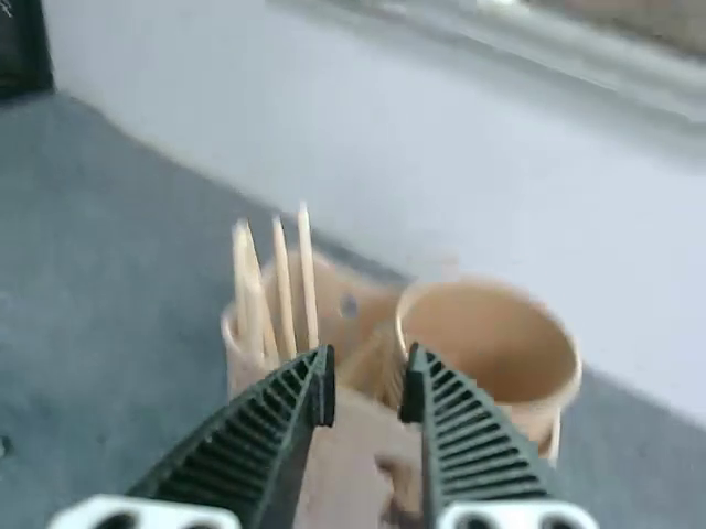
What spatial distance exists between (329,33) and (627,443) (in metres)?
0.42

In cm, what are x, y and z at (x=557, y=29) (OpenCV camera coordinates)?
(12.0, -14.8, 31.3)

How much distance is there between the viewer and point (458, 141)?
419 mm

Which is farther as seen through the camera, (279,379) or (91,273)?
(91,273)

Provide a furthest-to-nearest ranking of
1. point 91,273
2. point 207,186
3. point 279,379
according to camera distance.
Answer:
point 207,186 → point 91,273 → point 279,379

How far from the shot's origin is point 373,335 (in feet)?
0.86

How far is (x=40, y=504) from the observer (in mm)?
284

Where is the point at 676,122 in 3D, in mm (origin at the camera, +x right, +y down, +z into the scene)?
(206, -94, 331)

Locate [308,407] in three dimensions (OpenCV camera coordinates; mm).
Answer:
(-13, 32, 112)

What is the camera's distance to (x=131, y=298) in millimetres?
414

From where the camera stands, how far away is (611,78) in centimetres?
31.7

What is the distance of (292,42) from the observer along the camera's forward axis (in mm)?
451

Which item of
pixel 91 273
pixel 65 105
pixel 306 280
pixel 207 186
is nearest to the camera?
pixel 306 280

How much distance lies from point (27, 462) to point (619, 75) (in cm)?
43.4

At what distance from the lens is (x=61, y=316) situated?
385mm

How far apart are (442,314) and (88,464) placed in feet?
0.79

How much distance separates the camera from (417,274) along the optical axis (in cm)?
51.1

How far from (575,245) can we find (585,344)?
0.336ft

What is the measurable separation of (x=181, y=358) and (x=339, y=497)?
0.18 m

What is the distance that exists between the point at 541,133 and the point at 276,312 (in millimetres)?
255

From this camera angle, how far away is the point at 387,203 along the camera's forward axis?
1.595 feet

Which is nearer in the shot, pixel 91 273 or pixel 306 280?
pixel 306 280

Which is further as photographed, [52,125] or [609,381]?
[52,125]
